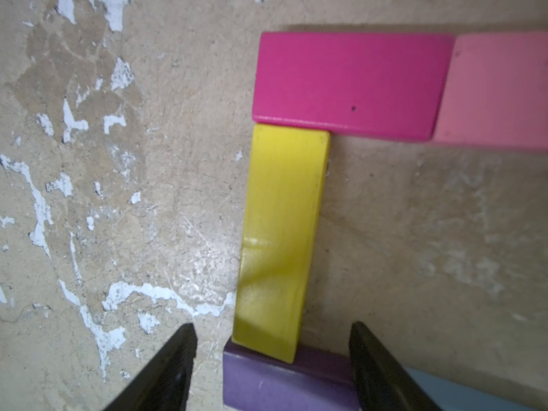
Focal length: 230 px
Give your best guess for how wide the yellow spine block at 280,241 is. A rough figure will do. 1 in
Roughly how far is the pink block at 527,88 from the magenta block at 348,82 in the actual scene? A rough figure will do. 2 in
How long is it, the yellow spine block at 280,241? A rough figure will do. 3 in
